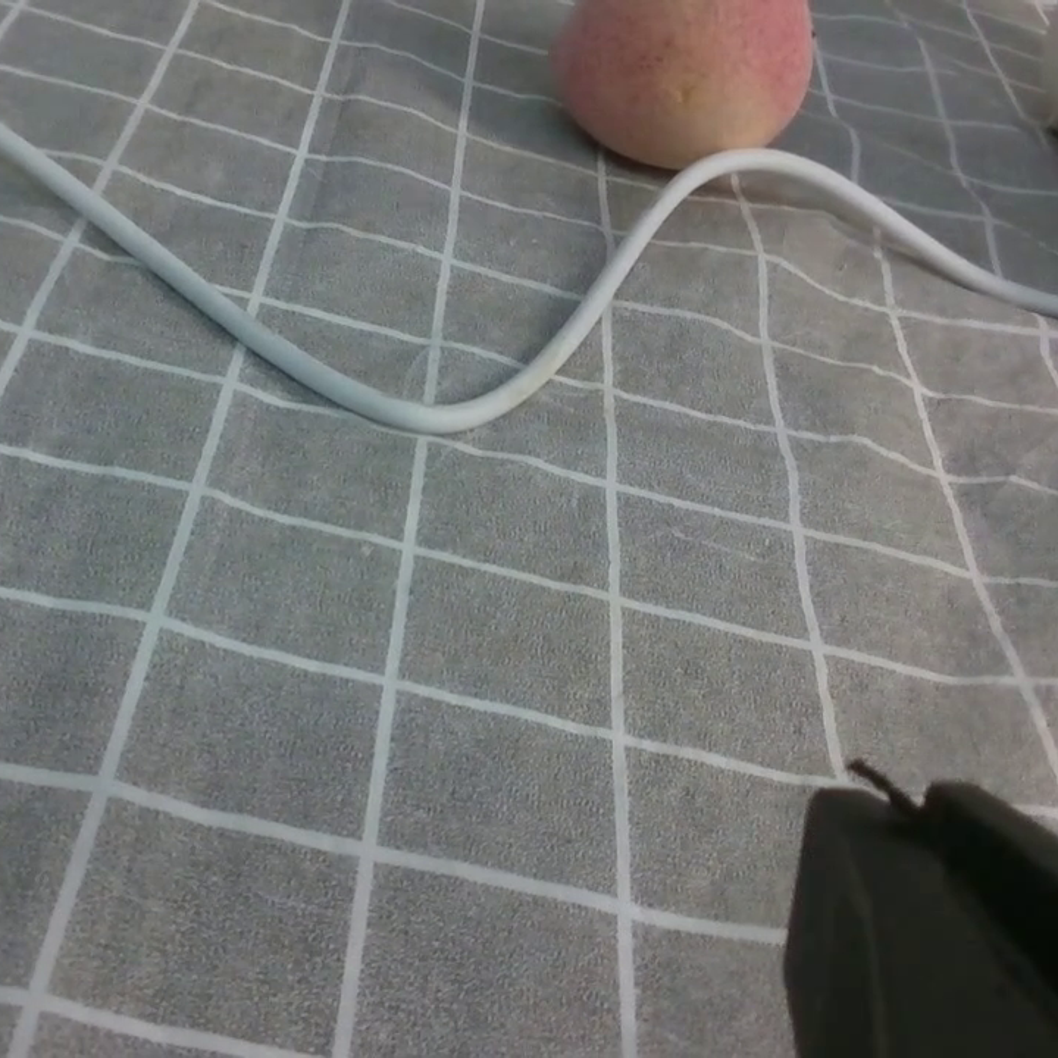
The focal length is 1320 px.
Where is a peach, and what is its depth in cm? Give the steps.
Position in the image: (682, 74)
Edges: (557, 85), (808, 85)
Size in the image = 808 - 557 = 251 px
Actual size ≈ 7.6 cm
Depth = focal length · actual size / size in the image = 1320 · 7.6 / 251 = 40.0 cm
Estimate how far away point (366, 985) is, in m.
0.212
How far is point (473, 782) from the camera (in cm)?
24.7
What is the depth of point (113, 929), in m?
0.205
